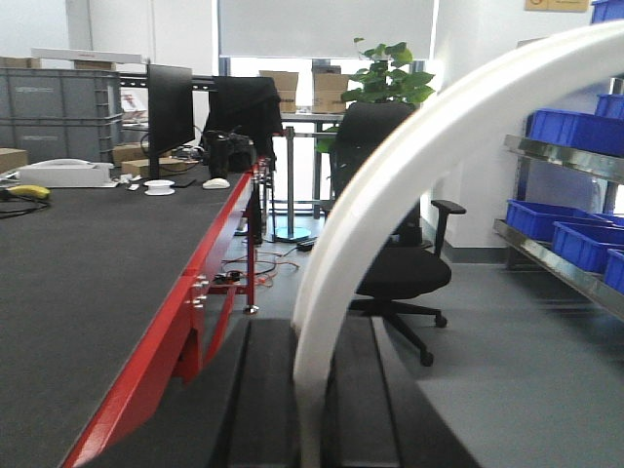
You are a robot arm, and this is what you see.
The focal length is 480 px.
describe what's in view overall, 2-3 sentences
An indoor workspace with a long dark-topped table on a red frame at left, with a monitor and other items on it. A black office chair and a leafy plant are further back, and blue bins sit on metal shelving at right. A thick white curved tube-like object crosses the foreground, close to the camera.
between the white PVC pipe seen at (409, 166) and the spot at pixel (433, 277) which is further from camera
the spot at pixel (433, 277)
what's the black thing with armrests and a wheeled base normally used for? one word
Sitting
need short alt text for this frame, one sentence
A curved white tube-like object in front of a workshop with a long table and an office chair.
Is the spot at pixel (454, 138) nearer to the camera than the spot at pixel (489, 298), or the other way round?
the spot at pixel (454, 138)
